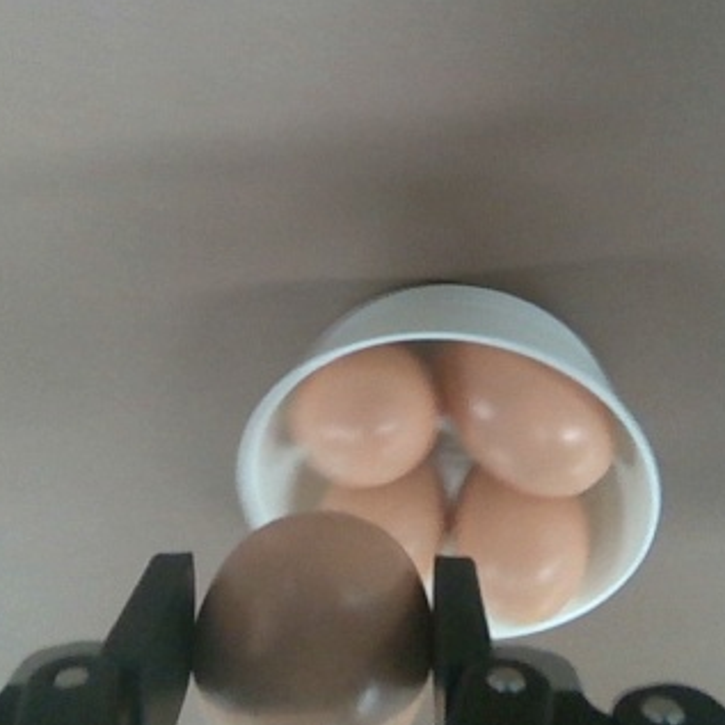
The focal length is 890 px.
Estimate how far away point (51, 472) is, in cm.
33.5
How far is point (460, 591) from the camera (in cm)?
14.2
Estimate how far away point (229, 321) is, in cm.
28.7
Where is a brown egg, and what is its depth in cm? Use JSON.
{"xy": [536, 431], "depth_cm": 23.6}
